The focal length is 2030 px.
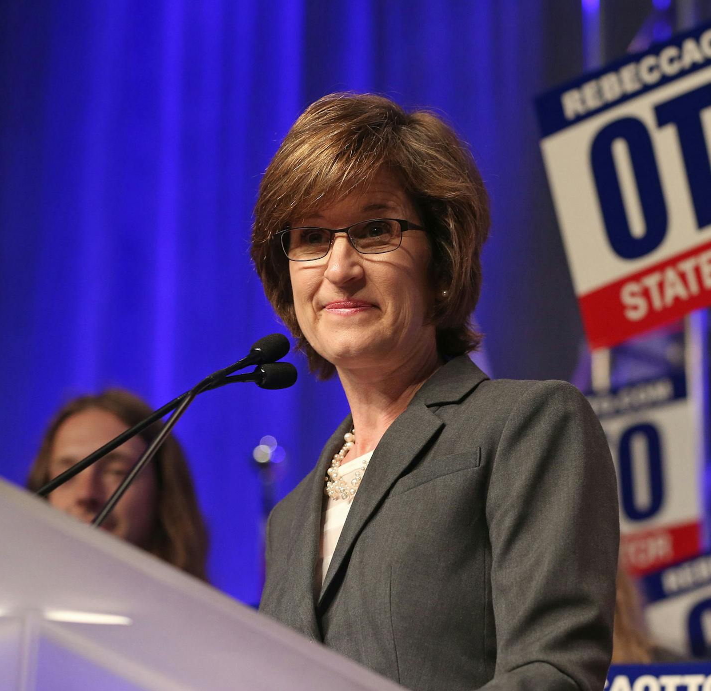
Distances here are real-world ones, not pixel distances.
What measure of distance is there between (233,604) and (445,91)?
6.29 meters

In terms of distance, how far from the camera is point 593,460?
7.84ft

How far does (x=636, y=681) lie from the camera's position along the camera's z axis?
551 centimetres

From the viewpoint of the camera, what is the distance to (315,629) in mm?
2606

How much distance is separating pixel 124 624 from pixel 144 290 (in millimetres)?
7551

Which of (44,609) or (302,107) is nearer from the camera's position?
(44,609)

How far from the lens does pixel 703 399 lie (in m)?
5.91

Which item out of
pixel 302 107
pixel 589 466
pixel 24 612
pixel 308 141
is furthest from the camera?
pixel 302 107

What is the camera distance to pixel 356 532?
2623 millimetres

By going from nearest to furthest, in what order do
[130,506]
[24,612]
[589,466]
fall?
[24,612] < [589,466] < [130,506]

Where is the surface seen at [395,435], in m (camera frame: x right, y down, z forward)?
(0.06, 0.12, 2.79)

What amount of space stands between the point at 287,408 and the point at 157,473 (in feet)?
5.97

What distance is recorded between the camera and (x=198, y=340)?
840cm

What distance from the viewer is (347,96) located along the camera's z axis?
3.23m

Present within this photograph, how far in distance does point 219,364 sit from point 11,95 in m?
1.85

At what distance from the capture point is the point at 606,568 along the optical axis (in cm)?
227

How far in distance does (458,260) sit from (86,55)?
21.1ft

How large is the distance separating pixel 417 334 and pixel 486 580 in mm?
677

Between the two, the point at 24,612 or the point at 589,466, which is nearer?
the point at 24,612

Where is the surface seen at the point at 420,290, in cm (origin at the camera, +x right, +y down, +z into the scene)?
(10, -8, 302)

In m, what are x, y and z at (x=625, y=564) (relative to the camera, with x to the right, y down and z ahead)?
(0.81, 0.66, 6.09)

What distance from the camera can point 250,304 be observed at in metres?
8.22

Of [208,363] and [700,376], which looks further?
[208,363]
